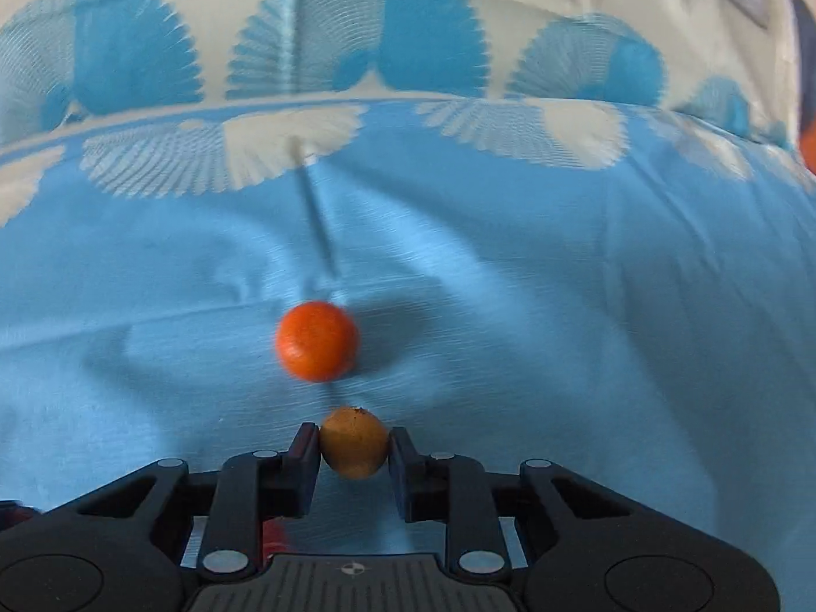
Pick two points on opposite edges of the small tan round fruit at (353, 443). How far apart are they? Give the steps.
Actual size ≈ 2.2 cm
Edges: (351, 478), (356, 407)
Size in the image = sqrt((356 - 351)^2 + (478 - 407)^2) = 71 px
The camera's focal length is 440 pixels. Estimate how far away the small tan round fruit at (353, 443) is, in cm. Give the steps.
Depth = focal length * actual size / size in the image = 440 * 2.2 / 71 = 13.6 cm
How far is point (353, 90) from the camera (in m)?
0.38
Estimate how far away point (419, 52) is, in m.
0.36
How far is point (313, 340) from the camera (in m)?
0.18
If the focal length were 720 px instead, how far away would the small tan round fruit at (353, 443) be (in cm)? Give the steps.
Depth = focal length * actual size / size in the image = 720 * 2.2 / 71 = 22.3 cm
